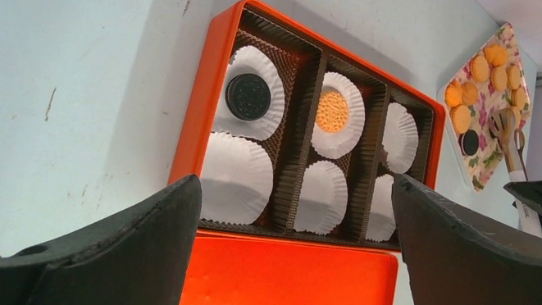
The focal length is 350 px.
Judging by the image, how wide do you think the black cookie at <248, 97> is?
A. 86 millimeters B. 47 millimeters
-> B
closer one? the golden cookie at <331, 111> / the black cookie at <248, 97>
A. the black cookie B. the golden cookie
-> A
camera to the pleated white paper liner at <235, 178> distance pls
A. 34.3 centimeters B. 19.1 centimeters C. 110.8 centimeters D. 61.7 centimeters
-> A
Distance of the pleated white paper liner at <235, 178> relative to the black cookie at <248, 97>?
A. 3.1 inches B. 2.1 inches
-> A
